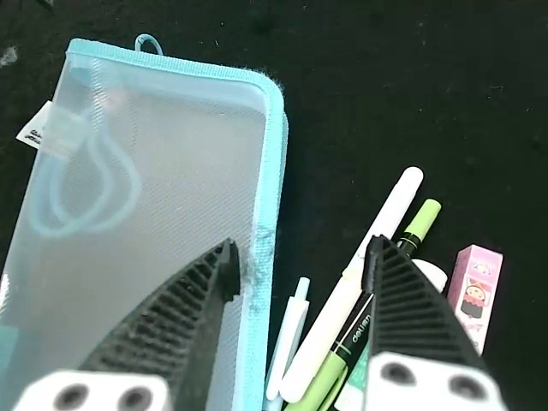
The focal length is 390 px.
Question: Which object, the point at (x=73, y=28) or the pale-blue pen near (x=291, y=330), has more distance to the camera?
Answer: The point at (x=73, y=28)

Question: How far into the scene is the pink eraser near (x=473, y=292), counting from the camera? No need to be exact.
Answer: 0.19 m

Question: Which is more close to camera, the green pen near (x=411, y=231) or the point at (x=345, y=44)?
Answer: The green pen near (x=411, y=231)

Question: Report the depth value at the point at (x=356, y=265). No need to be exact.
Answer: 0.20 m

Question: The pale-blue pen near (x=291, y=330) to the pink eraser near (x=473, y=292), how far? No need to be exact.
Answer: 0.09 m

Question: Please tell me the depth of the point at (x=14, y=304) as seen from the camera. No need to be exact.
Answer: 0.16 m

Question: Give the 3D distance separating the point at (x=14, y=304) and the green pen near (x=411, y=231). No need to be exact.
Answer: 0.19 m

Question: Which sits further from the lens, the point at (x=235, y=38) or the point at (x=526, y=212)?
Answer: The point at (x=235, y=38)

